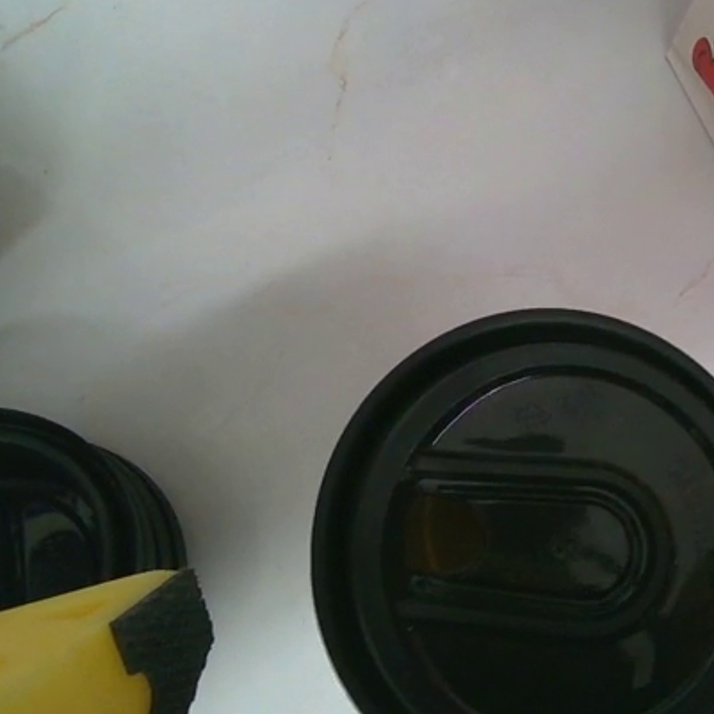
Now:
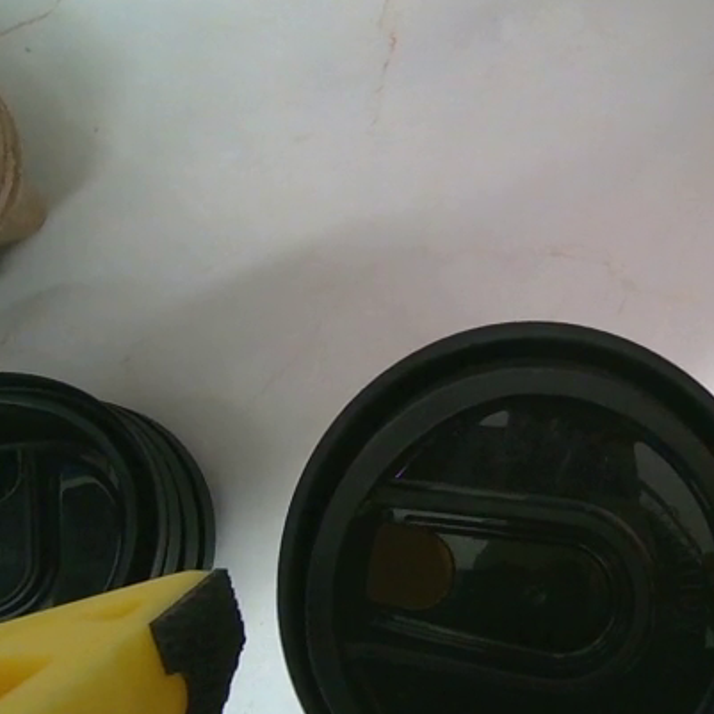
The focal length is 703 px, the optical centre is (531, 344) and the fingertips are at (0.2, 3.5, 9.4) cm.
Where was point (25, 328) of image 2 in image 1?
out of view
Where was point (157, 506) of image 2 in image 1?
[134, 530]
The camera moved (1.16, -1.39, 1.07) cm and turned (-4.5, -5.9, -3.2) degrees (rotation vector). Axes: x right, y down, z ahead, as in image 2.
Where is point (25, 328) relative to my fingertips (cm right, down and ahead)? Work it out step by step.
In image 1: out of view, so can't triangulate
Depth by eye ≈ 23.5 cm
Right of the camera ≈ -17.2 cm
Down from the camera ≈ -0.5 cm
Offset = (right, down, depth) − fingertips = (-17.2, -0.5, 23.5) − (0.2, 3.5, 9.4) = (-17.4, -4.0, 14.1) cm
Would the fingertips close on that exact spot? no
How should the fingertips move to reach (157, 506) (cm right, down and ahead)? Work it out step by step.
In image 1: (134, 530)
Lens distortion: small
With the camera's turn undone = (134, 530) rotated by (4.5, 5.9, 3.2) degrees = (222, 445)
Parallax in x = 222 − 157 = 65 px
Pixels from centre = 222 − 531 = -309 px
Depth = (focal length × move right − pixels from centre × move ahead) ÷ parallax = (703 × 1.16 − (-309) × 1.07) ÷ 65 = (815.48 − (-330.63)) ÷ 65 = 1146.11 ÷ 65 = 17.6 cm
Right of the camera = (x − centre x) × depth ÷ focal length = (157 − 531) × 17.6 ÷ 703 = -9.4 cm
Down from the camera = (y − centre y) × depth ÷ focal length = (506 − 344) × 17.6 ÷ 703 = 4.1 cm
Offset = (right, down, depth) − fingertips = (-9.4, 4.1, 17.6) − (0.2, 3.5, 9.4) = (-9.6, 0.6, 8.2) cm
Would the fingertips close on that exact spot? no
